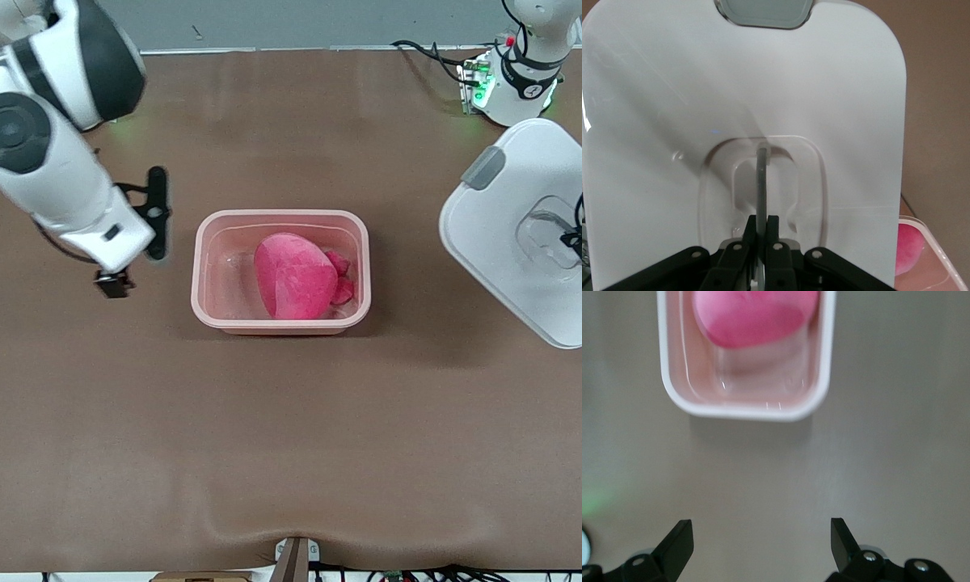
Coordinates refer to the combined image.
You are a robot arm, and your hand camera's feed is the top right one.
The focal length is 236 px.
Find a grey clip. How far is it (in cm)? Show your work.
Pixel: (764, 10)
Opposite edges: (721, 14), (809, 14)
Apparent size = 809 - 721 = 88 px
Physical size ~ 5.9 cm
Distance = focal length * physical size / apparent size = 236 * 5.9 / 88 = 15.8 cm
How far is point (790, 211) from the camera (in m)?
0.183
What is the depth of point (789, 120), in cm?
17.4
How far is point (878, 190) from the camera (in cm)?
19.1
